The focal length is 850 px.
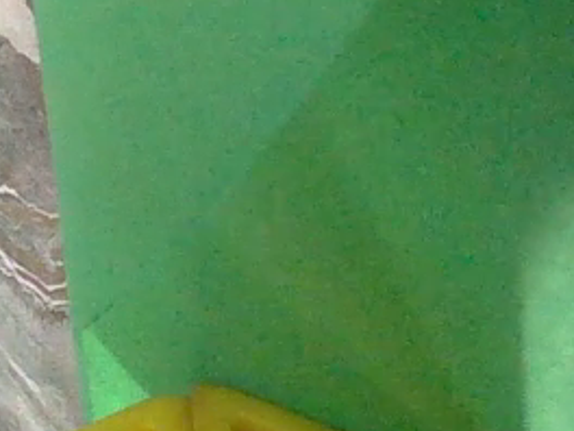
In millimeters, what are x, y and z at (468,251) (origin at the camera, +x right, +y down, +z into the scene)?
(14, 3, 67)

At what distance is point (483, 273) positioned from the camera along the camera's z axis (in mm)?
67

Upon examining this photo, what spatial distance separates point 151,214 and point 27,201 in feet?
0.087

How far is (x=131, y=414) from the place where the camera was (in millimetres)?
86

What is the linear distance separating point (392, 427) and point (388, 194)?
2.2 cm

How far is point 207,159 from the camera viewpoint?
0.082 metres

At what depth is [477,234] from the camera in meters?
0.066

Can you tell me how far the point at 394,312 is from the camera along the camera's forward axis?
7.3 cm

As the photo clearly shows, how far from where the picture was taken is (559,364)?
0.065m

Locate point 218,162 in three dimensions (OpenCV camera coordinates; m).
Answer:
(-0.007, -0.005, 0.081)

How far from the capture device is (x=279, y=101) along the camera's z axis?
0.241 feet

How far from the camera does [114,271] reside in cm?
9.9

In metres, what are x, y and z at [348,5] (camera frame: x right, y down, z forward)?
(0.005, -0.016, 0.066)

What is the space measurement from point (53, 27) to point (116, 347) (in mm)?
39

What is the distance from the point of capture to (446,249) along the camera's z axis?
68 mm

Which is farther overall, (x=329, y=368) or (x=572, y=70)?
(x=329, y=368)

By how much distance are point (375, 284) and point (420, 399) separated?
0.034 ft

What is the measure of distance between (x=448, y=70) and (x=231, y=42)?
2.1cm

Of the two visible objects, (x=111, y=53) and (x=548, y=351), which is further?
(x=111, y=53)
